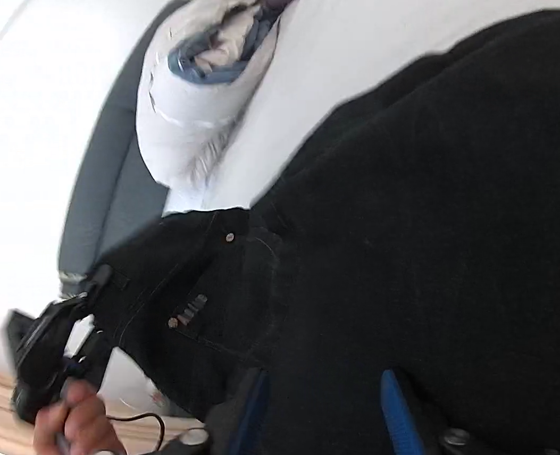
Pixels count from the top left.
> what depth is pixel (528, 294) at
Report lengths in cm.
7.8
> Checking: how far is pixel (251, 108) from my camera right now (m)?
0.797
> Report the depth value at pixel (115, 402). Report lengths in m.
1.573
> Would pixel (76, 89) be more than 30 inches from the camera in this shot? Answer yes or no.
Yes.
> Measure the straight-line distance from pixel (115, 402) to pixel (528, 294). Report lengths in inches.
82.2
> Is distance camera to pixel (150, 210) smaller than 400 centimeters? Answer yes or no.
Yes.
